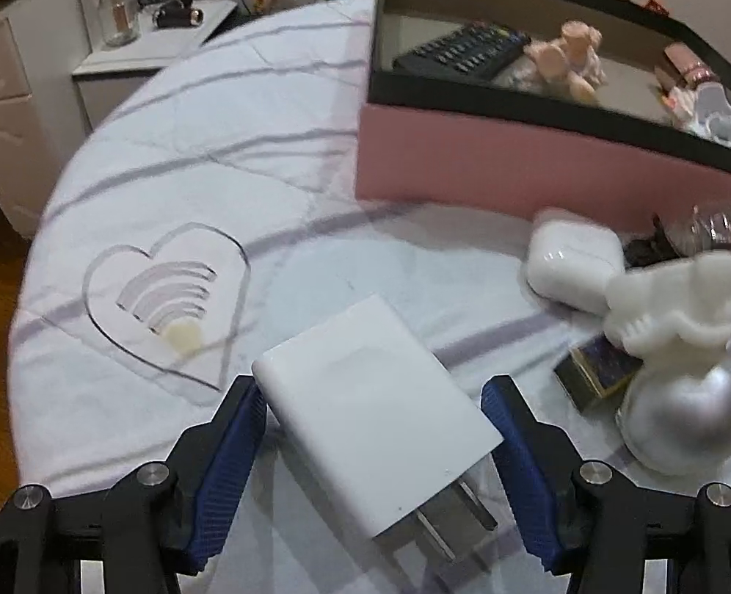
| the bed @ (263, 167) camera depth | 7.3 in |
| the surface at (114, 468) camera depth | 4.4 in |
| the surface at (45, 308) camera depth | 5.5 in |
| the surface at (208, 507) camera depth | 2.9 in |
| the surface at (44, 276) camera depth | 5.8 in |
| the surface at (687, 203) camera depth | 6.6 in |
